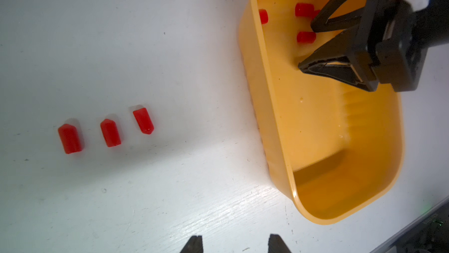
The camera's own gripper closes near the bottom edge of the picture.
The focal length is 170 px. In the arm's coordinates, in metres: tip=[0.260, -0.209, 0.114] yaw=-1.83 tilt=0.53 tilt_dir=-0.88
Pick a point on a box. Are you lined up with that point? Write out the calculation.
Box: pixel (319, 125)
Where the gripper would land: (207, 190)
Offset right in the picture ≈ 0.156 m
Offset up in the picture ≈ 0.072 m
Picture right, in the arm's axes = (cos(yaw), sin(yaw)) = (cos(-1.83), sin(-1.83)) = (-0.256, -0.967)
Picture up, in the arm's axes = (-sin(yaw), cos(yaw)) = (0.967, -0.256)
Move = offset right × picture right + offset up × picture up = 0.156 × (-0.256, -0.967) + 0.072 × (0.967, -0.256) = (0.030, -0.169) m
New position = tip + move = (0.260, -0.209) + (0.030, -0.169) = (0.290, -0.378) m
Length of the move = √(0.030² + (-0.169)²) = 0.172 m
Lined up (within 0.02 m)? 0.172 ≥ 0.02, so no
